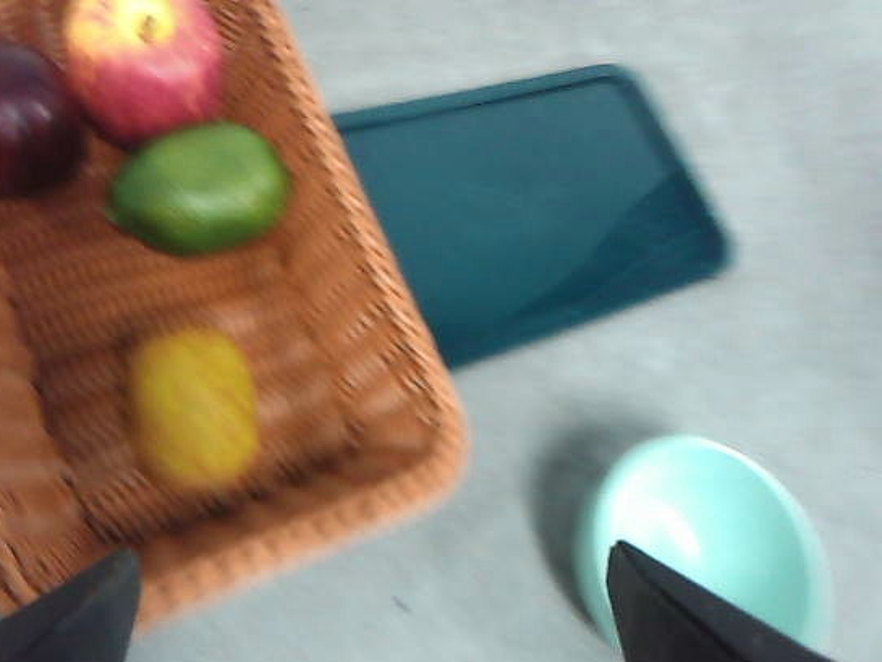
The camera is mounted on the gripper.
A ruler laid along the green fruit at 201,188 would read about 83 millimetres.
The green fruit at 201,188 is roughly 55 millimetres across.
The distance separating the basket at 381,348 and the tray at 533,203 is roughly 173 millimetres.
Checking the tray at 533,203 against the red apple at 146,63, the one with less depth is the red apple.
